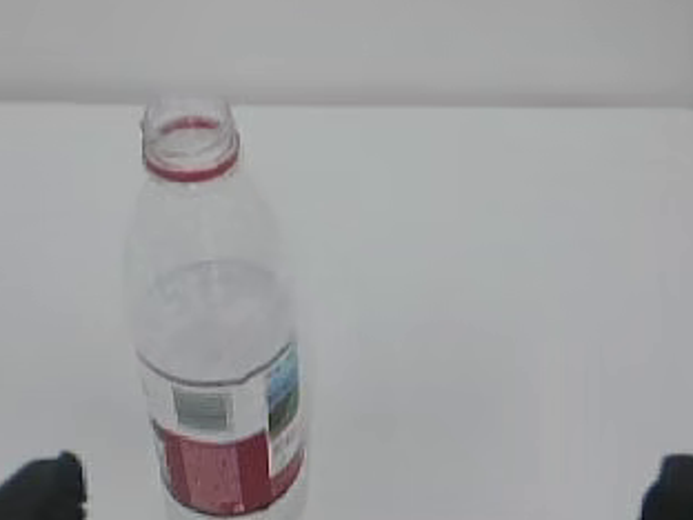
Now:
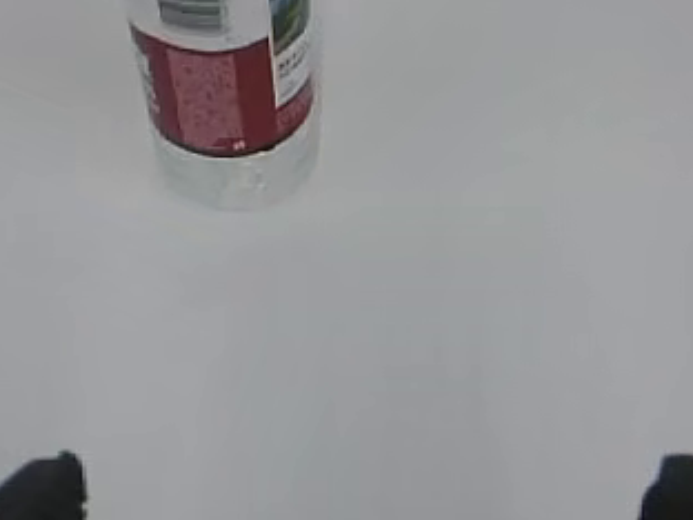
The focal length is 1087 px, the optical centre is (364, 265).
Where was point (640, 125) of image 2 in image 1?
[584, 467]
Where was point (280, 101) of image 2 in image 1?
[274, 472]
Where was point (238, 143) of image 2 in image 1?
[238, 506]
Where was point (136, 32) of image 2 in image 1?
[156, 424]
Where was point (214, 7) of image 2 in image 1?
[221, 413]
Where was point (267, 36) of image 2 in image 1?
[264, 429]
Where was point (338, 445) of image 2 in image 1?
out of view
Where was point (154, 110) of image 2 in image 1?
[168, 481]
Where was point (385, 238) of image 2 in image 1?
out of view
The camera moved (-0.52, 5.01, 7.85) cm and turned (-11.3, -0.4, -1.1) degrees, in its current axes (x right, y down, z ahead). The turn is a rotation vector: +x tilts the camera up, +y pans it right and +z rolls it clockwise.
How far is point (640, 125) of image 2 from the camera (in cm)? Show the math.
In image 1: (584, 467)
Lens distortion: small
With the camera's turn undone = (584, 467) rotated by (11.3, 0.4, 1.1) degrees = (586, 255)
Shift in y = 255 - 125 = 130 px
Pixels from centre = 255 - 265 = -10 px
Depth = (focal length * move down - pixels from centre * move ahead) / shift = (1087 * 5.01 - (-10) * 7.85) / 130 = (5445.87 - (-78.5)) / 130 = 5524.37 / 130 = 42.5 cm
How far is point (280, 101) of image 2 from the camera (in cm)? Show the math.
In image 1: (274, 472)
Lens distortion: small
With the camera's turn undone = (274, 472) rotated by (11.3, 0.4, 1.1) degrees = (281, 253)
Shift in y = 253 - 101 = 152 px
Pixels from centre = 253 - 265 = -12 px
Depth = (focal length * move down - pixels from centre * move ahead) / shift = (1087 * 5.01 - (-12) * 7.85) / 152 = (5445.87 - (-94.2)) / 152 = 5540.07 / 152 = 36.4 cm
